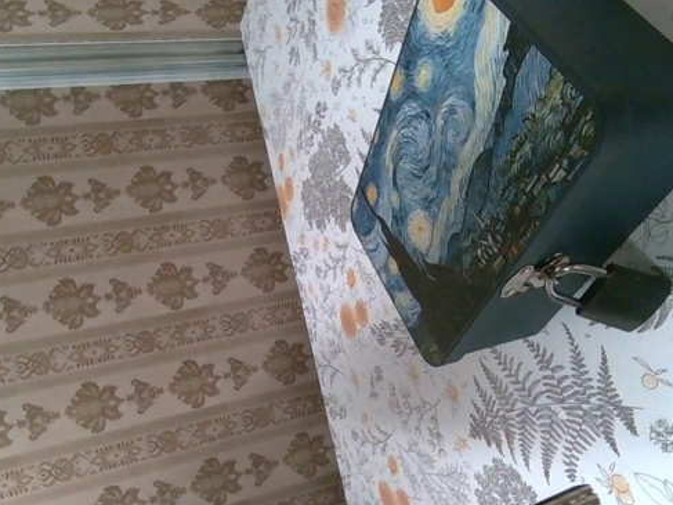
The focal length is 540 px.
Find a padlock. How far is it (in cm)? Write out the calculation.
Pixel: (621, 299)
Opposite edges: (547, 280), (660, 307)
Span in pixels = sqrt((660 - 547)**2 + (307 - 280)**2) = 116 px
Real span ~ 5.1 cm
Distance from the camera = focal length * real span / span in pixels = 540 * 5.1 / 116 = 23.7 cm
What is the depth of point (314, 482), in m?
0.81
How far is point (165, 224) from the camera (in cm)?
77.0
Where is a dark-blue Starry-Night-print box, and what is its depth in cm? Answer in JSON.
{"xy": [542, 122], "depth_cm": 20.2}
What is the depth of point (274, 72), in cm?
65.5
